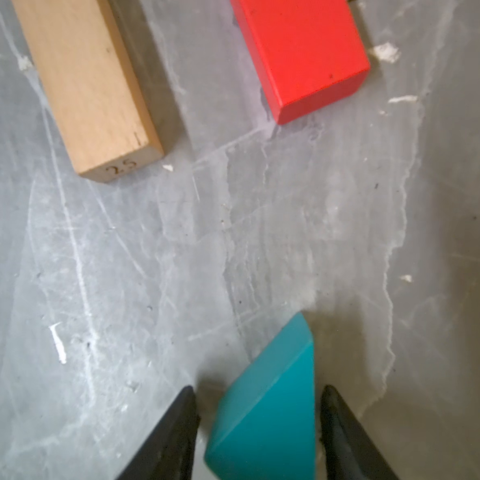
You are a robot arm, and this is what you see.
- Compute the distance from the fingertips to the light-blue block @ (261,439).
- 1.7 centimeters
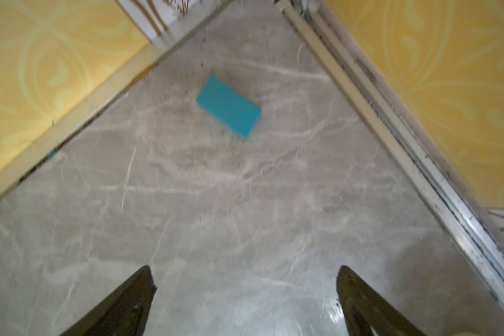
- Compute the distance from the fingertips to the teal rectangular block.
- 13.3 centimeters
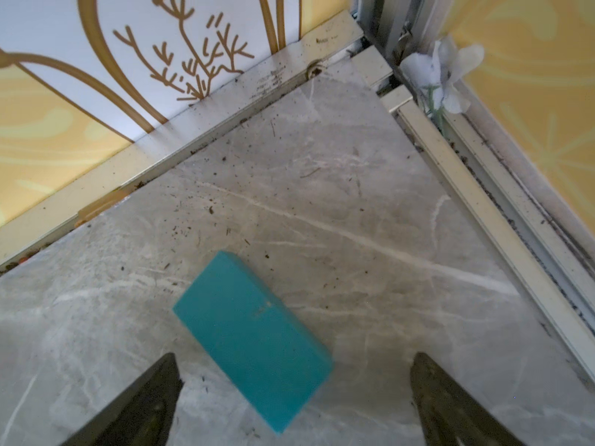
- Compute the distance from the fingertips to the teal rectangular block.
- 0.8 centimeters
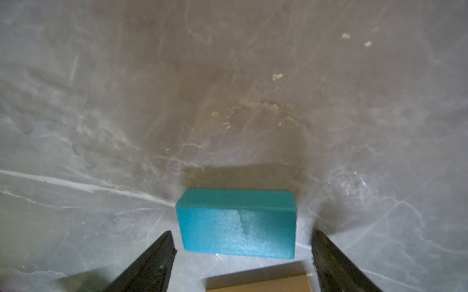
- Compute the distance from the fingertips to the teal rectangular block.
- 2.3 centimeters
